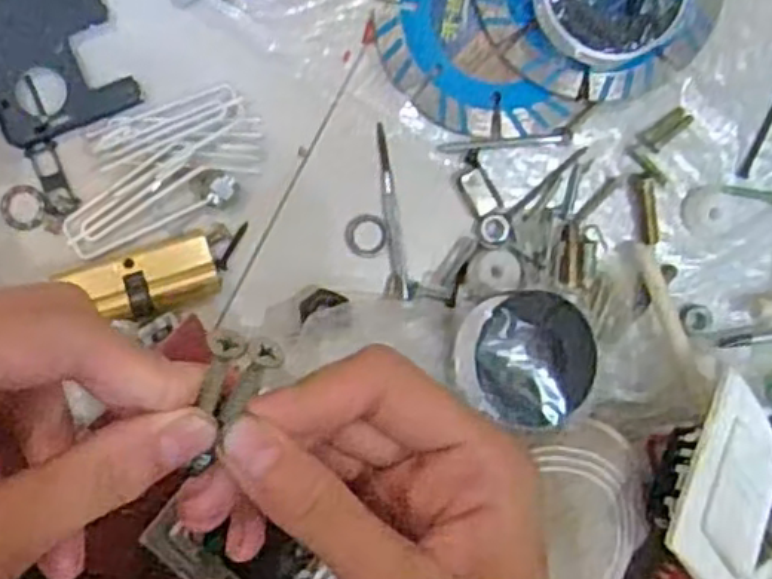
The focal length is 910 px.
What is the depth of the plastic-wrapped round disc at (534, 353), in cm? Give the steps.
Edge pixels: (453, 360), (598, 360)
Actual span ≈ 6.2 cm
Span in pixels = 598 - 453 = 145 px
Distance from the camera = focal length · actual span / span in pixels = 910 · 6.2 / 145 = 38.9 cm
